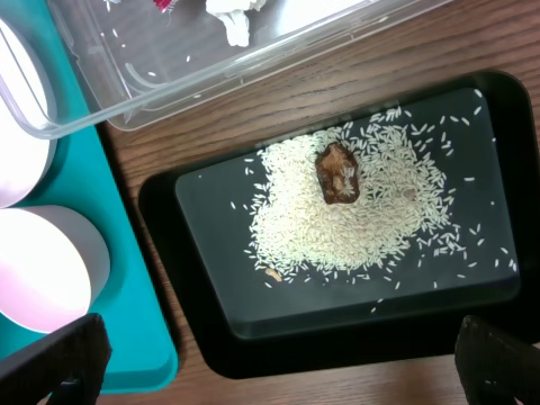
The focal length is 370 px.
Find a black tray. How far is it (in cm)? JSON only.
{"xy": [302, 326], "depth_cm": 32.7}
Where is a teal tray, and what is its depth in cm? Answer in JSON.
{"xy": [77, 186], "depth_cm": 33.4}
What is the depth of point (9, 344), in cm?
42.0
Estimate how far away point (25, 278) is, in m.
0.34
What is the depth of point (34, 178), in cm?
31.9
